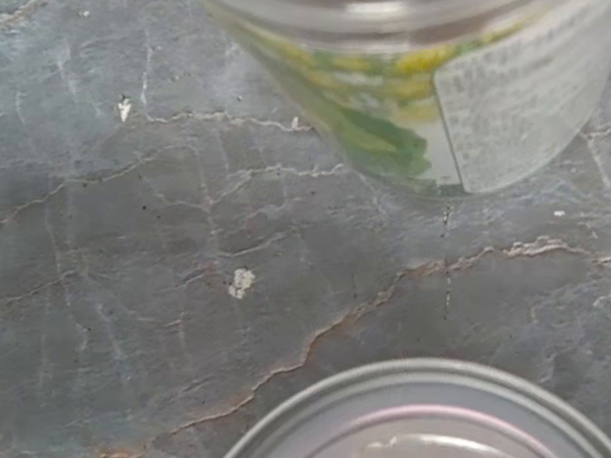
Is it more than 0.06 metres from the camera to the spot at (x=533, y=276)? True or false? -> True
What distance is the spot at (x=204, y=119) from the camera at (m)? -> 0.177
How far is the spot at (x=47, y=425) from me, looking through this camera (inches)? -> 6.9
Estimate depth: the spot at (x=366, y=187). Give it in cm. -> 15.9
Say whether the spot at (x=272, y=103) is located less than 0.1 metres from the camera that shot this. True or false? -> False
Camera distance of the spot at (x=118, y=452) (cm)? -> 16.9
